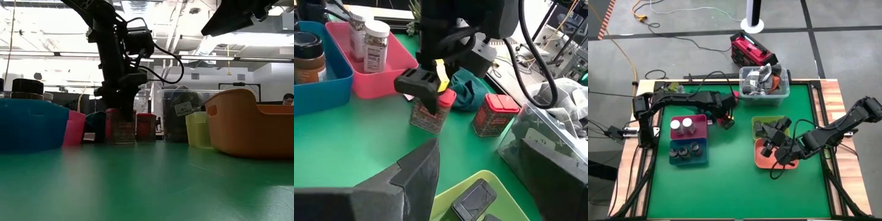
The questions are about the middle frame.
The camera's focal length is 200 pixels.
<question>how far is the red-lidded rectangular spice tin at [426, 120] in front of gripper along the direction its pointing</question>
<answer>24.6 cm</answer>
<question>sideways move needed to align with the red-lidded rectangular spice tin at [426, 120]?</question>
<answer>8.1 cm to the left</answer>
